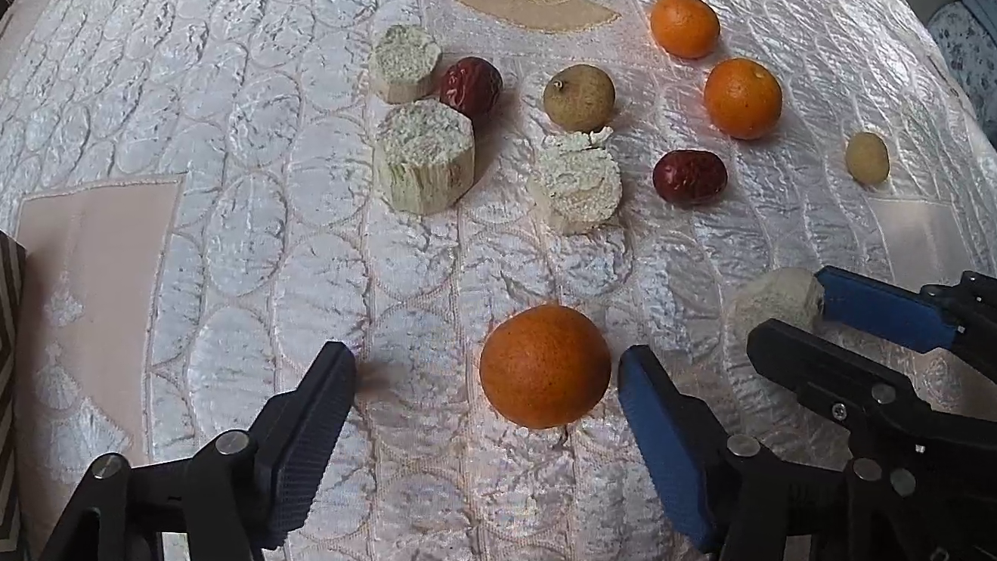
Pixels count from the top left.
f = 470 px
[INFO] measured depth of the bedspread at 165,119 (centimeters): 15
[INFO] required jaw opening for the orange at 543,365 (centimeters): 3
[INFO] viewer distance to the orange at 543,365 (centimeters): 10
